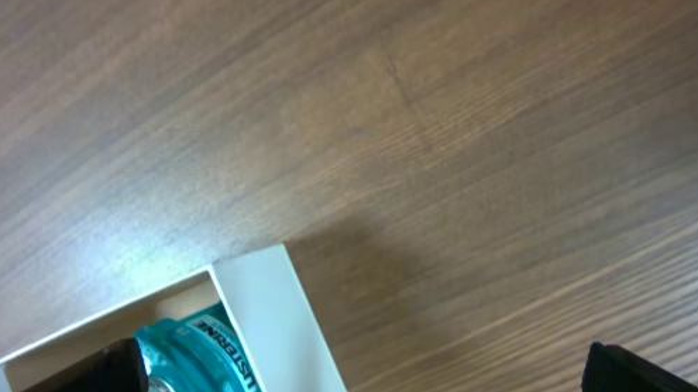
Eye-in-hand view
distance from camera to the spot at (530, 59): 31.1 cm
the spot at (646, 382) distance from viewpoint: 7.3 cm
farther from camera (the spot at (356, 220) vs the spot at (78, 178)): The spot at (78, 178)
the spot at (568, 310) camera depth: 30.8 cm
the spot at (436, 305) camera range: 33.2 cm
